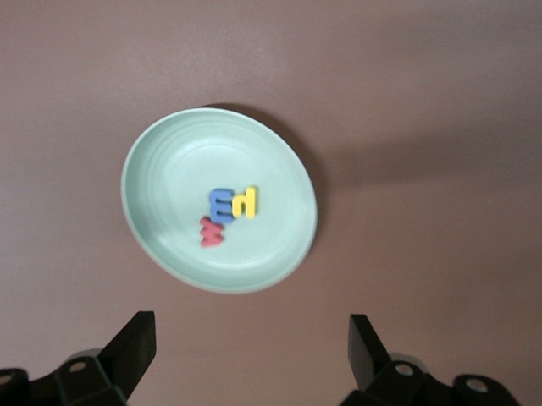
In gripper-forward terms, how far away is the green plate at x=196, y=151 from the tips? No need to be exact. Around 0.17 meters
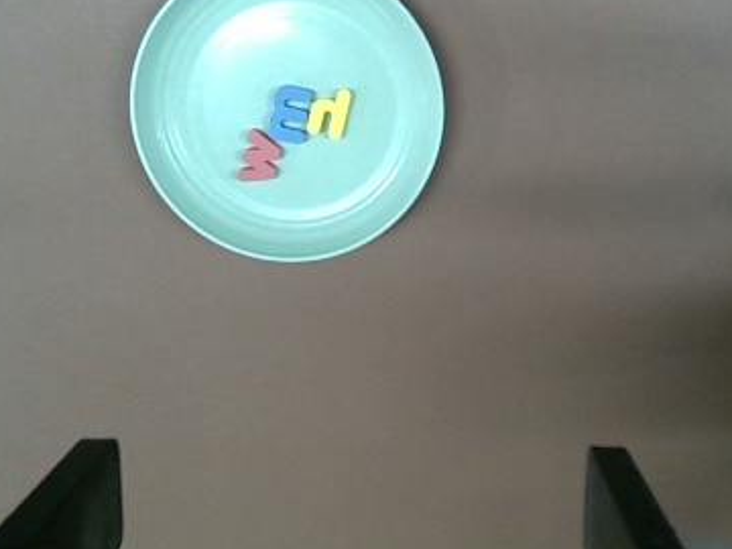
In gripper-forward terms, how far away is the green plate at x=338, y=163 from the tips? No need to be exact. Around 0.37 meters
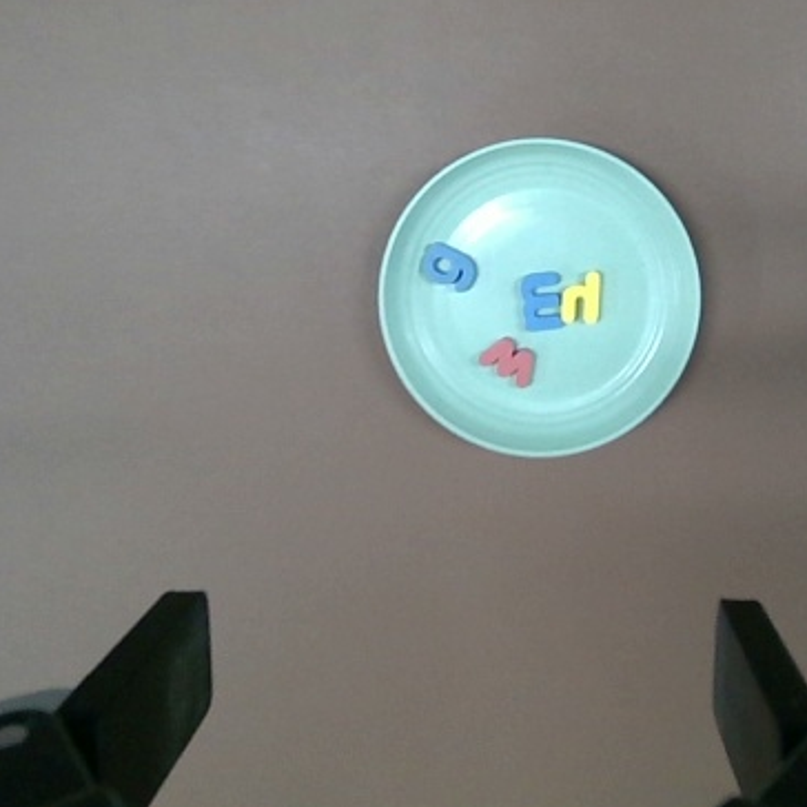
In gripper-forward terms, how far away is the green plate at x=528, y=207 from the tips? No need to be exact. Around 0.39 meters
